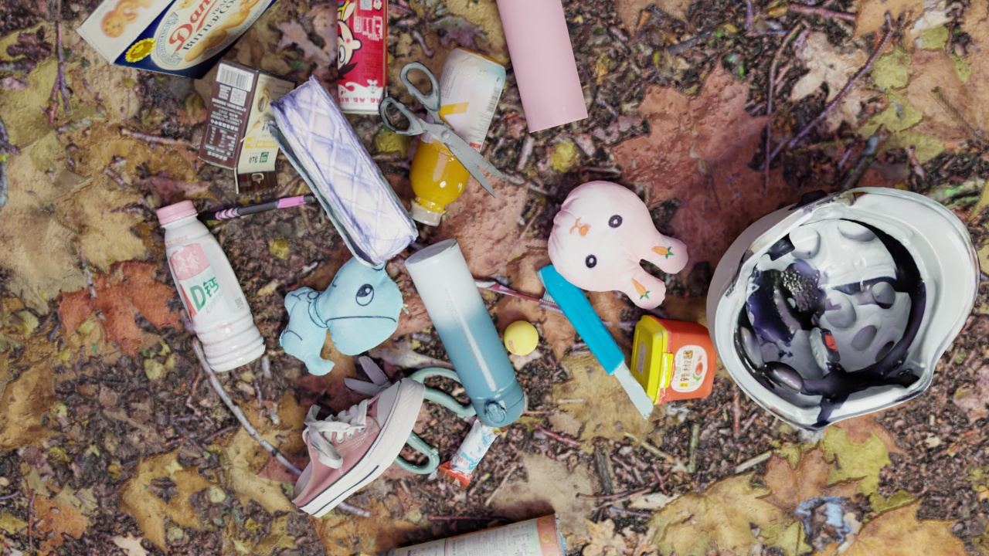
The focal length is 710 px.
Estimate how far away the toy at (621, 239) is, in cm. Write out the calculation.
Edges: (564, 200), (678, 273)
True size across the line of sight ≈ 15.1 cm
Size in pixels = sqrt((678 - 564)^2 + (273 - 200)^2) = 135 px
Distance = focal length * true size / size in pixels = 710 * 15.1 / 135 = 79.4 cm
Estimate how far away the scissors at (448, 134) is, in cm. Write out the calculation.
Edges: (400, 72), (494, 195)
True size across the line of sight ≈ 15.8 cm
Size in pixels = sqrt((494 - 400)^2 + (195 - 72)^2) = 155 px
Distance = focal length * true size / size in pixels = 710 * 15.8 / 155 = 72.4 cm
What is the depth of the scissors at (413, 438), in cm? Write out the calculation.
Edges: (361, 355), (434, 472)
True size across the line of sight ≈ 16.7 cm
Size in pixels = sqrt((434 - 361)^2 + (472 - 355)^2) = 138 px
Distance = focal length * true size / size in pixels = 710 * 16.7 / 138 = 85.9 cm
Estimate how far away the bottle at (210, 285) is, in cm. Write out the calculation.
Edges: (171, 204), (240, 366)
True size across the line of sight ≈ 20.4 cm
Size in pixels = sqrt((240 - 171)^2 + (366 - 204)^2) = 176 px
Distance = focal length * true size / size in pixels = 710 * 20.4 / 176 = 82.3 cm
